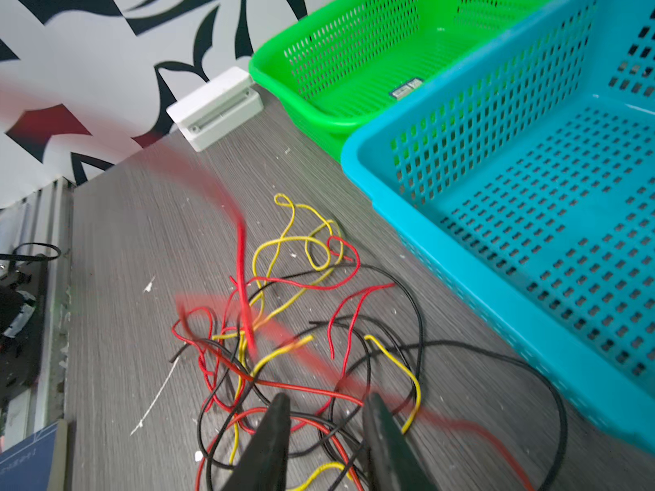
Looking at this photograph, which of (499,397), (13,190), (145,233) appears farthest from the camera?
(13,190)

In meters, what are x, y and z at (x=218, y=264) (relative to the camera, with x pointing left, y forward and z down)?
(0.124, 0.314, 0.021)

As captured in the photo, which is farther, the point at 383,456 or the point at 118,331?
the point at 118,331

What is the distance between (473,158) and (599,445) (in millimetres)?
220

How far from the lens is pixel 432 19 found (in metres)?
0.459

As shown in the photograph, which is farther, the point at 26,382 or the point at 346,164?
the point at 26,382

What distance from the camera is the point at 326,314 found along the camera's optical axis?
0.247 meters

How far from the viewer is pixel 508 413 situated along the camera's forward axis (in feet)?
0.583

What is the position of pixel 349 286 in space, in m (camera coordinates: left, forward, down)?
(-0.021, 0.258, 0.036)

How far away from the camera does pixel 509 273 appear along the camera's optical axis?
8.88 inches

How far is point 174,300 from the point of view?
0.990ft

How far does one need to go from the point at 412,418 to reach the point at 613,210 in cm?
23.3

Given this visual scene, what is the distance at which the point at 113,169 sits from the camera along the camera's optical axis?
0.500 metres

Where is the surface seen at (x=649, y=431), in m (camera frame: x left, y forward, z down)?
(-0.101, 0.085, 0.055)

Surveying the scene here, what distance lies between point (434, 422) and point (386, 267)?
120mm

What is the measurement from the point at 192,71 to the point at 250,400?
0.574 metres

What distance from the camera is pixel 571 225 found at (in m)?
0.229

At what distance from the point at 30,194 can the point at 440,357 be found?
0.729 metres

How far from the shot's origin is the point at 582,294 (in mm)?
199

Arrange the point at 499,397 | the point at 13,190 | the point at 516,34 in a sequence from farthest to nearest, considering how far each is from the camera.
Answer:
the point at 13,190
the point at 516,34
the point at 499,397

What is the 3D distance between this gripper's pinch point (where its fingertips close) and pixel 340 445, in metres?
0.123

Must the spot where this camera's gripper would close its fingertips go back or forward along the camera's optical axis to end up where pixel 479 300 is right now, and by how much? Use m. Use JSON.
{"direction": "forward", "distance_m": 0.026}

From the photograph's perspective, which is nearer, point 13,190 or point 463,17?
point 463,17

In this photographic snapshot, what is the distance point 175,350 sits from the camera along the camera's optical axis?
26.8 centimetres

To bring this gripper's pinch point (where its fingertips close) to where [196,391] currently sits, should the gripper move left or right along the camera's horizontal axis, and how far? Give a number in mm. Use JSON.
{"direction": "left", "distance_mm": 116}

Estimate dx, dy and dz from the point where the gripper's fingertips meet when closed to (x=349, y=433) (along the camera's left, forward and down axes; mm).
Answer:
(-14, 99, 73)

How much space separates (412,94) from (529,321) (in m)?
0.178
